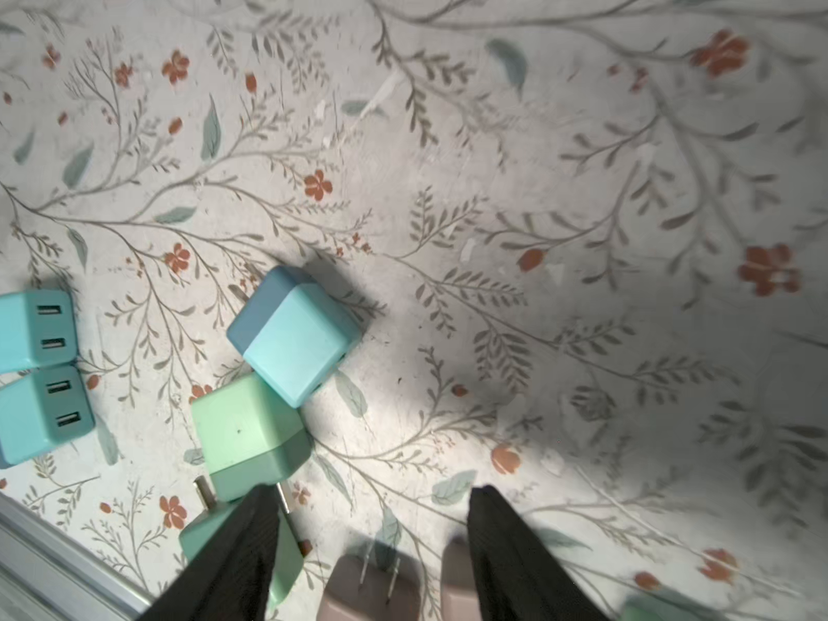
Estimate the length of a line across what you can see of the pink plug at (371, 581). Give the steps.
True span ≈ 4.0 cm
Edge pixels: (327, 581), (412, 581)
Span in the image = 412 - 327 = 85 px
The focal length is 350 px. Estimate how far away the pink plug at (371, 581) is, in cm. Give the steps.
Distance = focal length * true span / span in the image = 350 * 4.0 / 85 = 16.5 cm
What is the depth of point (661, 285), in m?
0.135
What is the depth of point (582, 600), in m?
0.062
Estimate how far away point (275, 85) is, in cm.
17.5
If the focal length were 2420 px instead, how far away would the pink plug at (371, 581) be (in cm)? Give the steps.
Distance = focal length * true span / span in the image = 2420 * 4.0 / 85 = 113.9 cm
